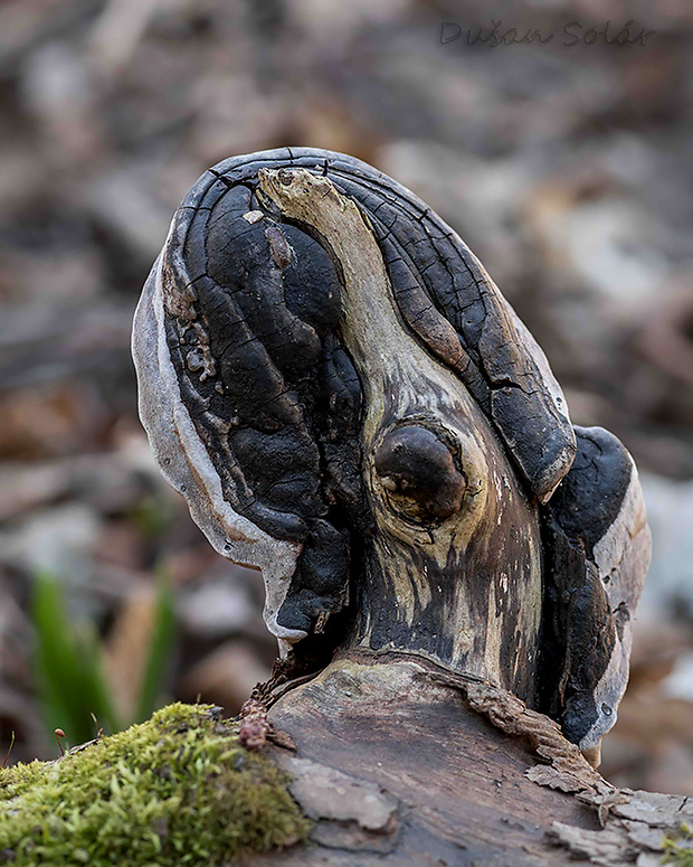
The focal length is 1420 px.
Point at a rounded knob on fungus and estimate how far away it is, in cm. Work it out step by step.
Location: (419, 474)
Opposite edges: (391, 431), (447, 517)
Apparent size = √((447 − 391)² + (517 − 431)²) = 103 px
True size ≈ 2.3 cm
Depth = focal length × true size / apparent size = 1420 × 2.3 / 103 = 31.7 cm
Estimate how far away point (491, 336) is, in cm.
33.6
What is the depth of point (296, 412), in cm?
33.3
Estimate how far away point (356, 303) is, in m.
0.333
